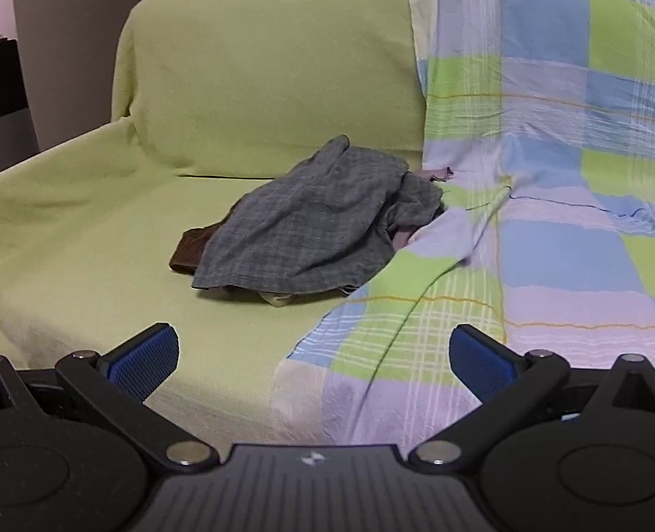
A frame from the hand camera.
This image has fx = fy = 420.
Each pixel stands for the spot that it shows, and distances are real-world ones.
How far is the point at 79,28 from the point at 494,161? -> 203.3 centimeters
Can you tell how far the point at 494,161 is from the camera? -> 64.9 centimeters
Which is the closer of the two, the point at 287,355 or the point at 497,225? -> the point at 287,355
